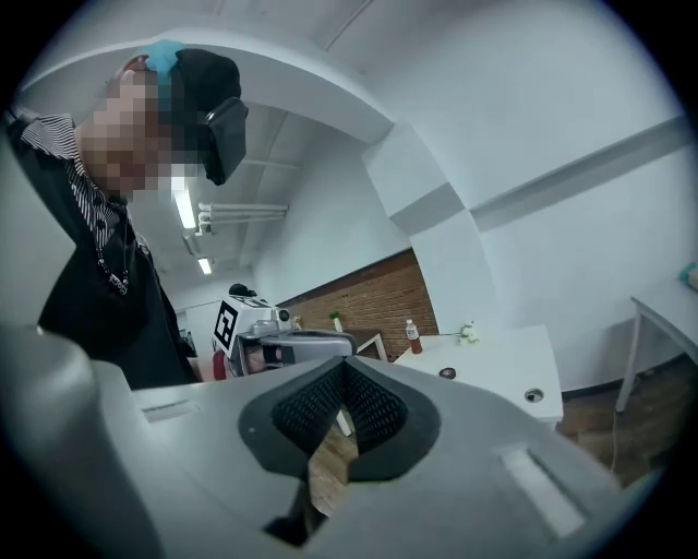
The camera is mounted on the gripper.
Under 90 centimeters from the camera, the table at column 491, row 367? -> Yes
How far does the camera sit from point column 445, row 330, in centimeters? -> That's 84.5 centimeters.
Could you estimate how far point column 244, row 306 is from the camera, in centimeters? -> Point column 244, row 306 sits about 18.5 centimeters away.
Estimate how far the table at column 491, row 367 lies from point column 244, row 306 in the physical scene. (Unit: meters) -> 0.818 meters
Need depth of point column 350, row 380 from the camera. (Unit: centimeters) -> The camera is 9.3 centimeters from point column 350, row 380.
